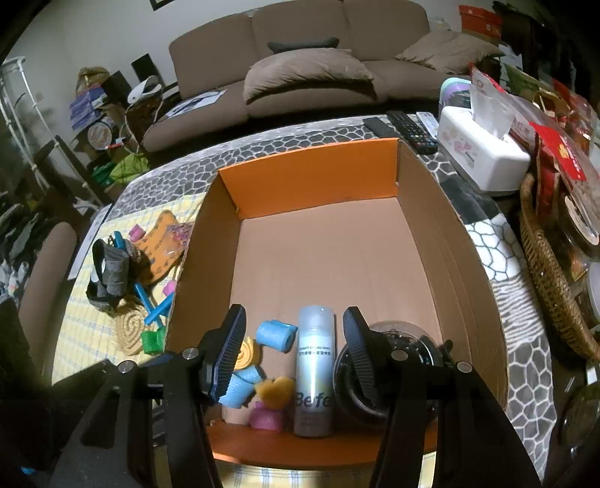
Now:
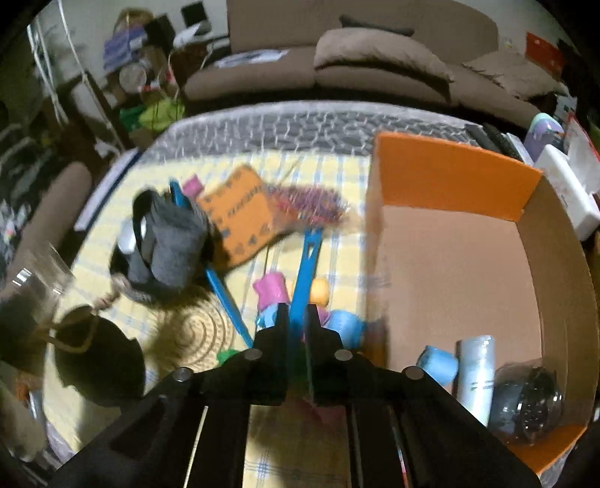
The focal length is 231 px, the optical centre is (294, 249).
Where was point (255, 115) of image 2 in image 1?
[184, 165]
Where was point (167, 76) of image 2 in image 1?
[128, 131]
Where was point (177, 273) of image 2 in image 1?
[116, 286]
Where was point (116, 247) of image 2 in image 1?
[90, 281]
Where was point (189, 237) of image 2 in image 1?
[118, 263]
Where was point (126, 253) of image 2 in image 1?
[95, 283]
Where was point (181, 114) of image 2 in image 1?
[145, 165]
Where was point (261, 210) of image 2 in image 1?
[170, 241]
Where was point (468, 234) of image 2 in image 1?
[329, 223]
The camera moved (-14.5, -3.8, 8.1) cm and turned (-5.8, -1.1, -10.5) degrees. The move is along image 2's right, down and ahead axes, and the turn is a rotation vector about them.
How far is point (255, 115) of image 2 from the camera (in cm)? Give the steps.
Match in image 1: (184, 165)
Lens distortion: too large to triangulate
Depth ≈ 42.1 cm
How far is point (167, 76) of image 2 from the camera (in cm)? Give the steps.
Match in image 1: (128, 131)
Lens distortion: too large to triangulate
Depth ≈ 85.7 cm
